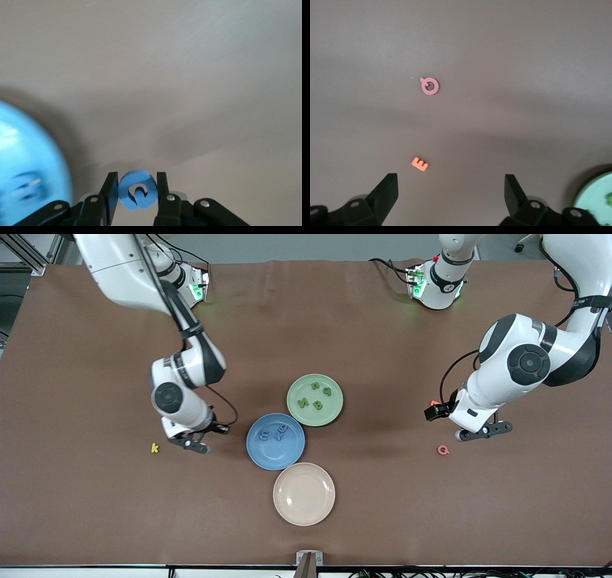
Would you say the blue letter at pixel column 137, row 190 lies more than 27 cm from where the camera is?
Nope.
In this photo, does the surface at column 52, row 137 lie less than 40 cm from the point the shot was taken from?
Yep.
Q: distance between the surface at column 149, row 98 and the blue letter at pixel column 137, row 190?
9.3 cm.
